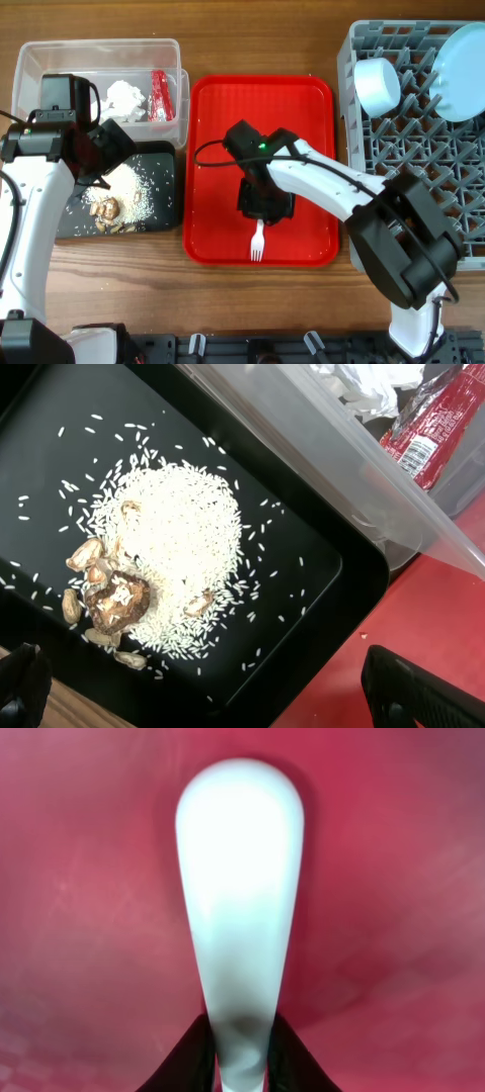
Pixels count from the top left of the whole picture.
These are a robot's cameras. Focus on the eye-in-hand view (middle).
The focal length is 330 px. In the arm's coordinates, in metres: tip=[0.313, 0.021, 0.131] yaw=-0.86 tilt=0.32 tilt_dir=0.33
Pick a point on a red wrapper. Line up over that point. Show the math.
Red wrapper: at (433, 415)
Spot straight below the gripper: (181, 564)
Gap right in the image ≈ 0.167 m
Gap up in the image ≈ 0.103 m
Image right, in the arm's axes = (cos(yaw), sin(yaw)) = (cos(-0.86), sin(-0.86)) = (0.652, -0.758)
Image up, in the arm's axes = (-sin(yaw), cos(yaw)) = (0.758, 0.652)
Move = gap right · image right + gap up · image up = 0.167 · (0.652, -0.758) + 0.103 · (0.758, 0.652) = (0.187, -0.059) m
New position = tip + move = (0.313, 0.021) + (0.187, -0.059) = (0.500, -0.038) m
Distance to move = √(0.187² + (-0.059)²) = 0.196 m
Already lined up (within 0.02 m)? 0.196 ≥ 0.02, so no
